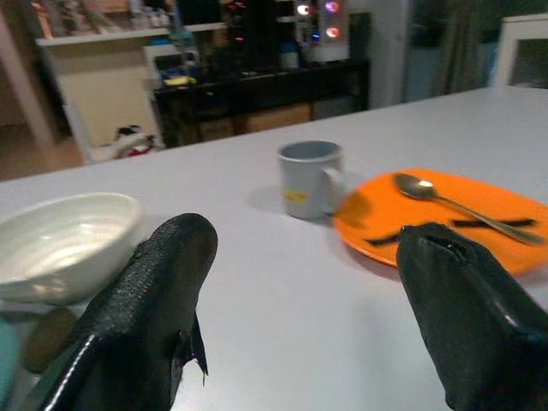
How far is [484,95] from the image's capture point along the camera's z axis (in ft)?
3.138

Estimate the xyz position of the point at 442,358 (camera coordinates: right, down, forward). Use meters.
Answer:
(0.036, 0.034, 0.076)

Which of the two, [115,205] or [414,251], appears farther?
[115,205]

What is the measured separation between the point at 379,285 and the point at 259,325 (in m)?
0.112

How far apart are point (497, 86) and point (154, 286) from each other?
4.036ft

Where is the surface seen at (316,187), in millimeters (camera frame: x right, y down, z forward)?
(45, -19, 397)

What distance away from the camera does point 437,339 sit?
0.256 ft

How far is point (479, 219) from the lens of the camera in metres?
0.374

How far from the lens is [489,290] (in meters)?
0.065

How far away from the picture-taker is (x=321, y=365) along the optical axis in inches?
9.51

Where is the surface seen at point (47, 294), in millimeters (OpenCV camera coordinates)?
(-179, 70, 271)

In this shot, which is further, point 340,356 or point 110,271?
point 110,271

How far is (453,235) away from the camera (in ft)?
0.276

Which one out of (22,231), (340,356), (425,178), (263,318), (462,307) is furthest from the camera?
(425,178)

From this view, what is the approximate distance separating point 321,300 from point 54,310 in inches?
9.07

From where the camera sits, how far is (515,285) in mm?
66

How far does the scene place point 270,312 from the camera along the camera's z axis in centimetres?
29.2

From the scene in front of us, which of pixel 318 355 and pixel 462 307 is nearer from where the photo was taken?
pixel 462 307

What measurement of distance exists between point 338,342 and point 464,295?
0.206 metres

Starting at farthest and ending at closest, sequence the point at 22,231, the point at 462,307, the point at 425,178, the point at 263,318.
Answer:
the point at 425,178 → the point at 22,231 → the point at 263,318 → the point at 462,307

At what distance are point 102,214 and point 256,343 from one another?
23.2 centimetres

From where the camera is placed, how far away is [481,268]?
70 millimetres
